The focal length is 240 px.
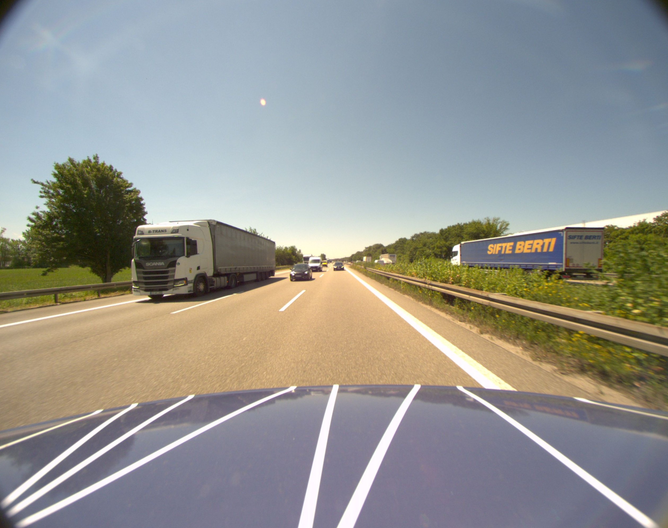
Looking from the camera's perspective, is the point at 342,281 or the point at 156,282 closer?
the point at 156,282

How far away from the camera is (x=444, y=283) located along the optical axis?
750cm

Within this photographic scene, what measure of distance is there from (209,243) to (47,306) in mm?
7743

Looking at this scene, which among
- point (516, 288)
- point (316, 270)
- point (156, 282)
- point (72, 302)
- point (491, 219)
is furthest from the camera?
point (491, 219)

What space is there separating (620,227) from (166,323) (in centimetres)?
2327

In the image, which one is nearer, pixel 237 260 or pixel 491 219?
pixel 237 260

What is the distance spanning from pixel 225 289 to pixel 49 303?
27.4 feet

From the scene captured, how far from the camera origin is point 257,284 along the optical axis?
64.5ft

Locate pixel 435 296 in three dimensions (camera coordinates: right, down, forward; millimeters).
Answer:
(4131, 1332, 9794)

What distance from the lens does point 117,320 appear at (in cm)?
776

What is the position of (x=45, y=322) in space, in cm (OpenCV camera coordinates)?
(-962, 195, 813)

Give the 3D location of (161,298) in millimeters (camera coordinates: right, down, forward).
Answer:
(-8636, 1702, 12118)

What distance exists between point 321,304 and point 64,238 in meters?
19.3

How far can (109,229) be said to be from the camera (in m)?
18.4

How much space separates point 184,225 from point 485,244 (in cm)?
2673

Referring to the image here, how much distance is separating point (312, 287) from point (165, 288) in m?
7.97

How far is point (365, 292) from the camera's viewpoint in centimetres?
1235

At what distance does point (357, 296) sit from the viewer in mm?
11461

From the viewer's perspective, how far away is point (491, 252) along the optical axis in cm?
2405

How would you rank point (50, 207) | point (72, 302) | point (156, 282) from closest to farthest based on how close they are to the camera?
point (156, 282), point (72, 302), point (50, 207)

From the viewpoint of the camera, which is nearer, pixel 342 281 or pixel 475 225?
pixel 342 281

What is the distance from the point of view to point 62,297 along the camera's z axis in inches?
522

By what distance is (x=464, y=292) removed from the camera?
6929 mm
